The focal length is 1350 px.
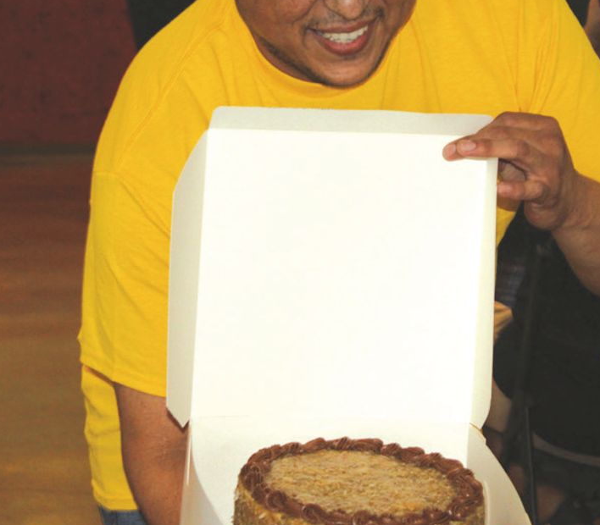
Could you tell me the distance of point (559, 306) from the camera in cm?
200

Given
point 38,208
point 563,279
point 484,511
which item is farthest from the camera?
point 38,208

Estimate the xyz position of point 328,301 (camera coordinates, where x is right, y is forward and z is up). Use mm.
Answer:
(23, 1110, -32)

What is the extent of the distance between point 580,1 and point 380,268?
122 inches

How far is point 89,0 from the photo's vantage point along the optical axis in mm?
5835

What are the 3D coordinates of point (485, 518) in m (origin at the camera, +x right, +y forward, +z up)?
(0.14, 1.03, -0.20)

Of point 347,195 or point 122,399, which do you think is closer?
point 347,195

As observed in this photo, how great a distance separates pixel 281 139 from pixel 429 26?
14.0 inches

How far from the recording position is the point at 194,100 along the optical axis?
1.28 m

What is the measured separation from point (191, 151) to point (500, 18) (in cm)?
34

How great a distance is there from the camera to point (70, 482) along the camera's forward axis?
2981 mm

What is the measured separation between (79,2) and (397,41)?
4708mm

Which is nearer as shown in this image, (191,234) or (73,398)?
(191,234)

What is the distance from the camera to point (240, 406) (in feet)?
3.66

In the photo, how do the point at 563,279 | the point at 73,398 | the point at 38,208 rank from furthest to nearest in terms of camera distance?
the point at 38,208 > the point at 73,398 > the point at 563,279

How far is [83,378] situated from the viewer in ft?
4.81

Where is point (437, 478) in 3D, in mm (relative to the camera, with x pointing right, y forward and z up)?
(108, 1062, -169)

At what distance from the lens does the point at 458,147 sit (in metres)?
1.04

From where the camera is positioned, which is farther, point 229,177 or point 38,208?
point 38,208

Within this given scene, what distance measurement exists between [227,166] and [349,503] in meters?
0.27

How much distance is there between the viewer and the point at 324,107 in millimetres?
1314

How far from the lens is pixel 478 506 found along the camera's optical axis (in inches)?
39.6

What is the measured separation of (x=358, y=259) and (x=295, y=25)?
257mm
